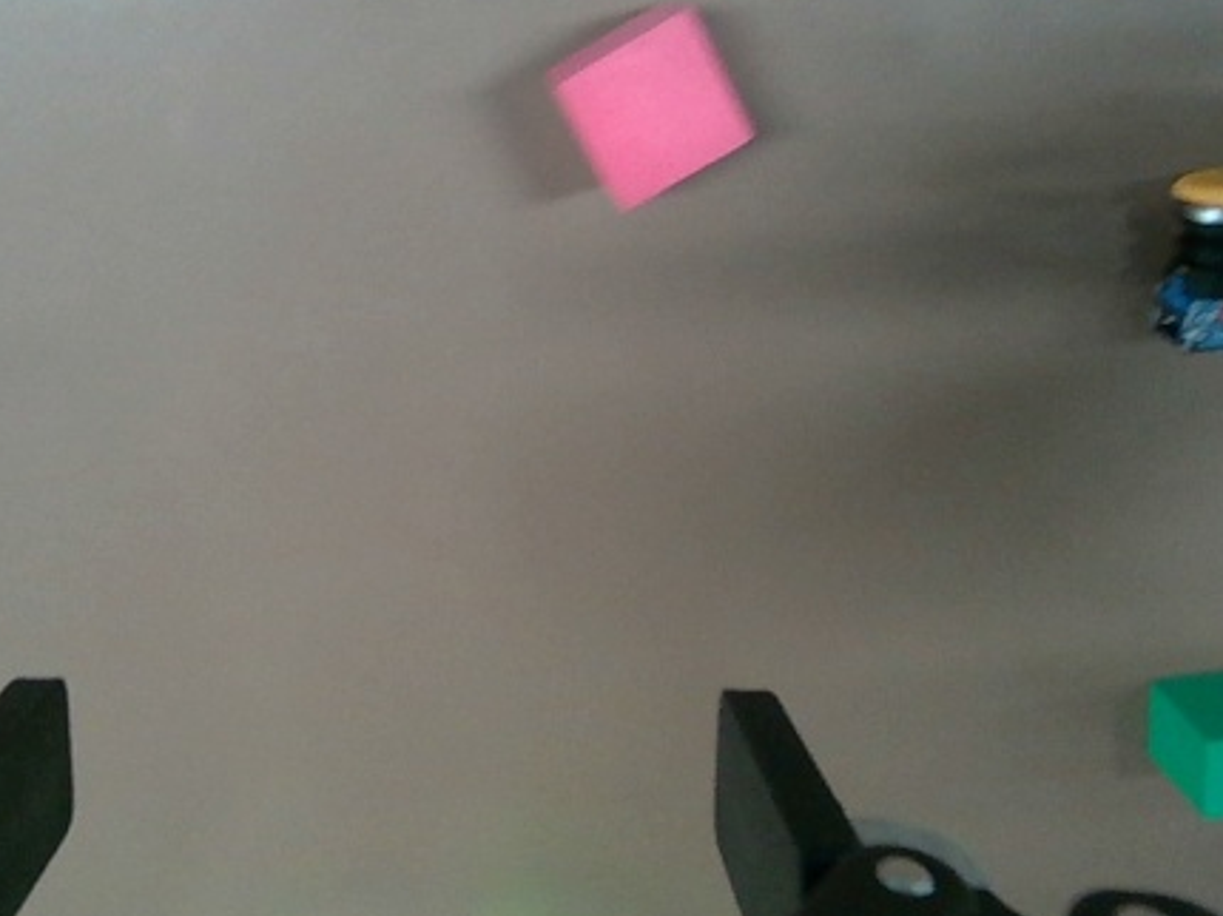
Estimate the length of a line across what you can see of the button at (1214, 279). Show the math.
True span: about 8.3 cm
Opposite edges: (1209, 350), (1222, 168)
Span in the image = sqrt((1222 - 1209)^2 + (350 - 168)^2) = 182 px
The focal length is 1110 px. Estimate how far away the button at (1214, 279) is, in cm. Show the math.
Distance = focal length * true span / span in the image = 1110 * 8.3 / 182 = 50.6 cm
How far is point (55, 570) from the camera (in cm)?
57.7
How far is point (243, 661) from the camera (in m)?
0.59
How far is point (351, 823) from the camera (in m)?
0.63
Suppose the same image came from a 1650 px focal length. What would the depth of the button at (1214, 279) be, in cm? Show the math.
Distance = focal length * true span / span in the image = 1650 * 8.3 / 182 = 75.2 cm
